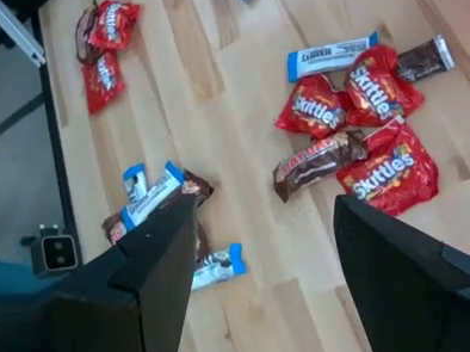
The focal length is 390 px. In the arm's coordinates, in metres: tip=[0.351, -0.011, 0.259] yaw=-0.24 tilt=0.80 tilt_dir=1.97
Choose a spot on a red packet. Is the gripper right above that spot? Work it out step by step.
Red packet: at (385, 98)
Going straight down, the gripper lands at: (415, 241)
Gap right in the picture ≈ -0.006 m
Gap up in the picture ≈ 0.118 m
Picture right, in the arm's axes = (cos(yaw), sin(yaw)) = (cos(-0.24), sin(-0.24)) = (0.971, -0.238)
Picture up, in the arm's axes = (-sin(yaw), cos(yaw)) = (0.238, 0.971)
Move = gap right · picture right + gap up · picture up = -0.006 · (0.971, -0.238) + 0.118 · (0.238, 0.971) = (0.022, 0.116) m
Goal = tip + move = (0.351, -0.011) + (0.022, 0.116) = (0.373, 0.105) m
Length of the move = √(0.022² + 0.116²) = 0.118 m
Lined up (within 0.02 m)? 0.118 ≥ 0.02, so no
